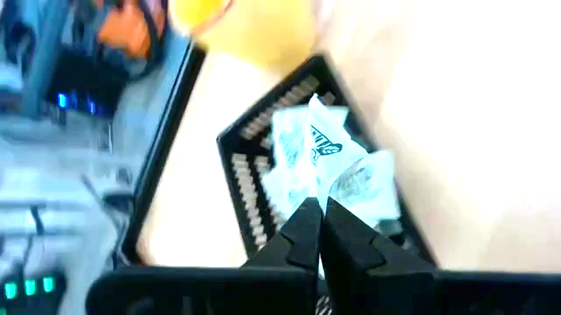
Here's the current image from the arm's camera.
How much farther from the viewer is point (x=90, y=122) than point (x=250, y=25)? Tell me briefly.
About 239.8cm.
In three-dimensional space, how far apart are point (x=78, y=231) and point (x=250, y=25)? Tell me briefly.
~300.2cm
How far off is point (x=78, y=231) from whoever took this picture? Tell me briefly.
Maybe 248.9cm.
